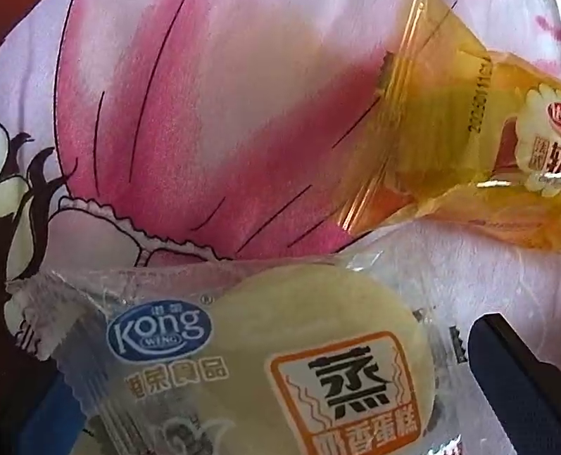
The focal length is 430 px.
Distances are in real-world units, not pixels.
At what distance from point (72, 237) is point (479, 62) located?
0.12 metres

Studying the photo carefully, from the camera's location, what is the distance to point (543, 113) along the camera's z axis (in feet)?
0.31

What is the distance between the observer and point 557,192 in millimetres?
105

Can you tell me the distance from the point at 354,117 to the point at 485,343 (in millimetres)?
79

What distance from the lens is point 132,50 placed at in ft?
0.38

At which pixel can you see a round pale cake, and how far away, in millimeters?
(328, 388), 78 millimeters

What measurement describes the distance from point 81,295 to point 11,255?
28 mm

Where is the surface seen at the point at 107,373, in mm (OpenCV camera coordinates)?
(-36, 31, 82)

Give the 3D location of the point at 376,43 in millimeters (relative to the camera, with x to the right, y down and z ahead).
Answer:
(34, -65, 140)

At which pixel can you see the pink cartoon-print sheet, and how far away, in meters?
(82, 29), 0.114 meters

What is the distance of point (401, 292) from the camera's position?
127 millimetres

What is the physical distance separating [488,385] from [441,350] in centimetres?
3.0

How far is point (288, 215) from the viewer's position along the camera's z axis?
0.12 metres

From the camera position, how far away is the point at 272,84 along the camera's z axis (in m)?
0.13

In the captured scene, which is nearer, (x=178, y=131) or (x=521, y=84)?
(x=521, y=84)

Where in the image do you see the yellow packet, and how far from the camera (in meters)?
[518, 149], 0.095 meters

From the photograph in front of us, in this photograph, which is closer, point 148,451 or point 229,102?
point 148,451

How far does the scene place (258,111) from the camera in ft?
0.41

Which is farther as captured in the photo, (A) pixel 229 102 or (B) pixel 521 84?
(A) pixel 229 102

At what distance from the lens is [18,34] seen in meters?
0.11
